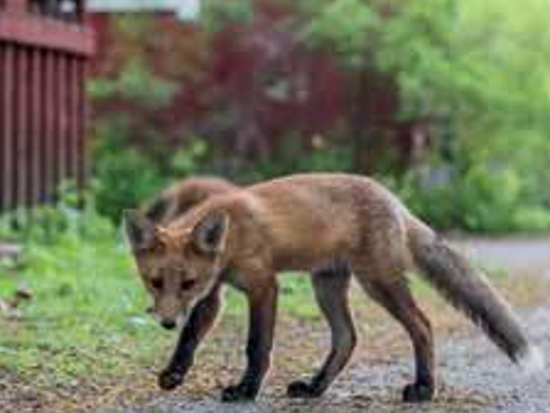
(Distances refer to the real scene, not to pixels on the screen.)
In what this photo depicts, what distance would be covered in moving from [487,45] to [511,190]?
227cm

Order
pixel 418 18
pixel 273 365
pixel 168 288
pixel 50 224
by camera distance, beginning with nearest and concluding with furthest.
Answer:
1. pixel 168 288
2. pixel 273 365
3. pixel 50 224
4. pixel 418 18

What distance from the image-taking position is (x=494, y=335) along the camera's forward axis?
5443 mm

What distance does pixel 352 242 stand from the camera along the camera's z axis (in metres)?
5.31

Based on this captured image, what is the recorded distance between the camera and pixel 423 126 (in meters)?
15.8

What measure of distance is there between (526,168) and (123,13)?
27.2 feet

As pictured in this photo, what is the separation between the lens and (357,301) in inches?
337

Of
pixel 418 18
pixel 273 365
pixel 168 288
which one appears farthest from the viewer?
pixel 418 18

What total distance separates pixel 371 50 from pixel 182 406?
10472 mm

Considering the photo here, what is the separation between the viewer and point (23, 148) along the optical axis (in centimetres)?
1029

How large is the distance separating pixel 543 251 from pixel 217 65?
3658mm

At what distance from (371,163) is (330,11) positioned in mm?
1553

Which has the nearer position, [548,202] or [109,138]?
[109,138]

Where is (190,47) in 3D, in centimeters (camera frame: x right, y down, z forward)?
(-73, -137, 1533)

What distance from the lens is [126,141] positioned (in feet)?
49.9

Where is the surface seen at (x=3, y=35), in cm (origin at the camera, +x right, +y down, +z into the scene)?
(-152, -96, 987)

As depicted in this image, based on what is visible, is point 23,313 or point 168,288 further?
point 23,313

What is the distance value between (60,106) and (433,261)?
5745 millimetres

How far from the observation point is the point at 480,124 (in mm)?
15704

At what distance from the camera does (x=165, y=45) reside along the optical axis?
15343 mm

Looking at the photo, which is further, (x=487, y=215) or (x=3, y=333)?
(x=487, y=215)

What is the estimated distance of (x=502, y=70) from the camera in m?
15.4

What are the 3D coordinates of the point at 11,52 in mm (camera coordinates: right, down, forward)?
(-1509, -878, 10089)
